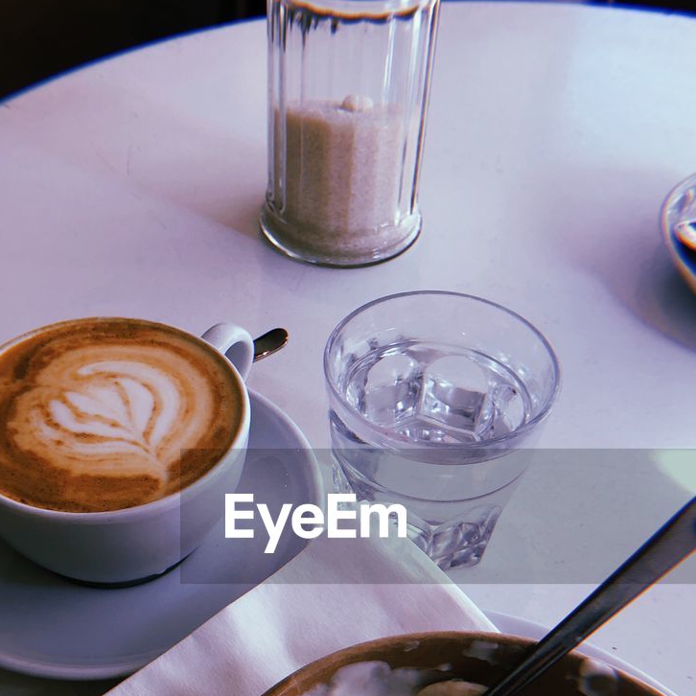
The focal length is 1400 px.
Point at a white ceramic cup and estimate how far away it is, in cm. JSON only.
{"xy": [126, 525], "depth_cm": 43.8}
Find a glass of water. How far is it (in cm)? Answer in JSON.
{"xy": [437, 410], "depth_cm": 55.1}
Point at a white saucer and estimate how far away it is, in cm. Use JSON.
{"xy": [71, 609], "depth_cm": 46.3}
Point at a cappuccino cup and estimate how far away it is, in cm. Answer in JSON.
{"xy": [104, 441], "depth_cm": 47.3}
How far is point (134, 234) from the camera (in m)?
0.624
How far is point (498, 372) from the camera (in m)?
0.538
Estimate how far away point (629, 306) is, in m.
0.605
